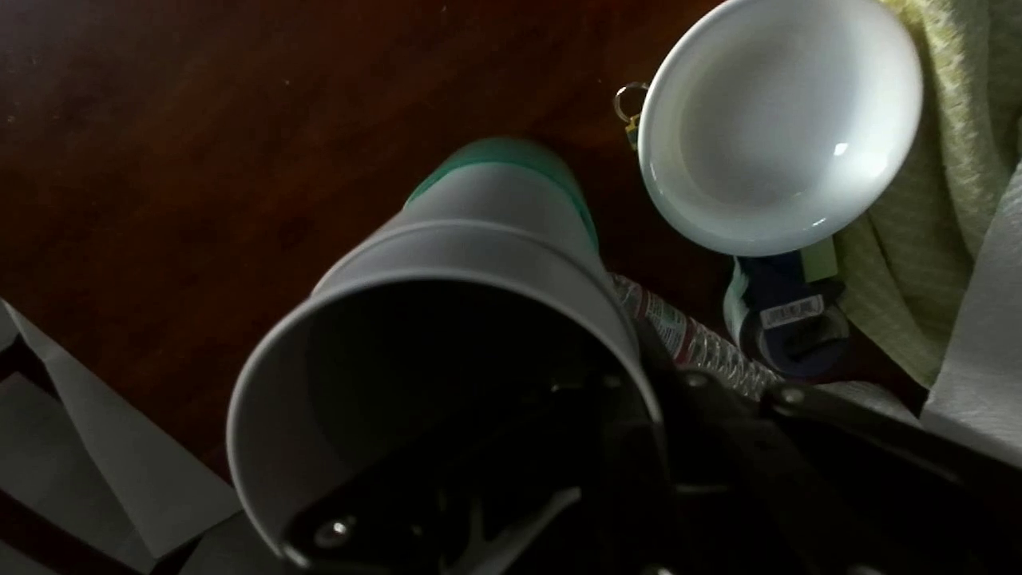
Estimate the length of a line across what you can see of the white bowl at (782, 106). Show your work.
Physical span ≈ 13.5 cm
Edges: (639, 128), (915, 128)
Apparent span = 915 − 639 = 276 px
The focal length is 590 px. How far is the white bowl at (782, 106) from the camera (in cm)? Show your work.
Depth = focal length × physical span / apparent span = 590 × 13.5 / 276 = 28.9 cm
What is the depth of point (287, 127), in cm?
36.1
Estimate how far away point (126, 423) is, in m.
0.66
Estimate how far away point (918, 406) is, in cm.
42.3
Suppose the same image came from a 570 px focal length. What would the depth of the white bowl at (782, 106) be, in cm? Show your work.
Depth = focal length × physical span / apparent span = 570 × 13.5 / 276 = 27.9 cm
